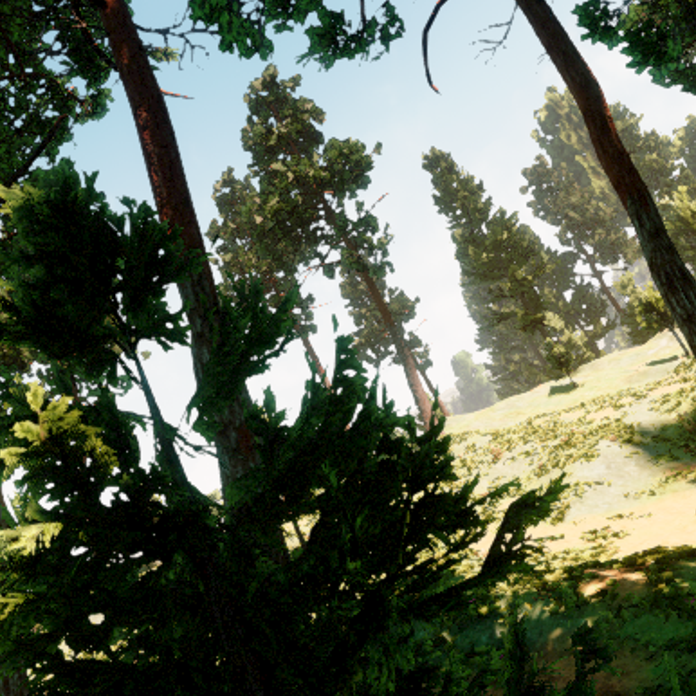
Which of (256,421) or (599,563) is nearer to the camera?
(256,421)

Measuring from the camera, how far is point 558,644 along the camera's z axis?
449 inches

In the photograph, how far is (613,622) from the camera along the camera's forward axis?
36.2 ft

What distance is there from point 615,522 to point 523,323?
34941 millimetres

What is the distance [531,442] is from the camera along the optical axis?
91.3 feet

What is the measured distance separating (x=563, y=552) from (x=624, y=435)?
10649mm

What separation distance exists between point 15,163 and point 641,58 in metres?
14.9

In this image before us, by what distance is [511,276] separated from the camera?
5135 cm

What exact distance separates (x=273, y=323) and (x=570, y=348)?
221 feet

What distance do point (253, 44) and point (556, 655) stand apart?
11.8m

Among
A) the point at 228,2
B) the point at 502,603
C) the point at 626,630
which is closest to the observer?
the point at 228,2

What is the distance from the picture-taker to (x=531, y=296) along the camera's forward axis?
187ft

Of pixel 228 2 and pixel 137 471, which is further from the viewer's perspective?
pixel 228 2

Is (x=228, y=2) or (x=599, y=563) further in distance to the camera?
(x=599, y=563)

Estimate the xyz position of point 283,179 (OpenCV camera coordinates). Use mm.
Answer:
(-4743, -12290, 40305)

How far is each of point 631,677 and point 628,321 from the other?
5845 centimetres

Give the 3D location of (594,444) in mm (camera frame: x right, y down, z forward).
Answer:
(9018, 3422, 23196)

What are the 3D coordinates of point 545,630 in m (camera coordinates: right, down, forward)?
(3.56, 5.13, 11.81)

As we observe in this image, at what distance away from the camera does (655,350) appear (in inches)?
1867

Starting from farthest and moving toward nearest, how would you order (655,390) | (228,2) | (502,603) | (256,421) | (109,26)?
(655,390), (502,603), (109,26), (228,2), (256,421)

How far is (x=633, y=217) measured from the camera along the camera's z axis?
10.1 m

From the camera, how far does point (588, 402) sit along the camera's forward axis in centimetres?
3635

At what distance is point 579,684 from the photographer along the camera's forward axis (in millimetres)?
2135
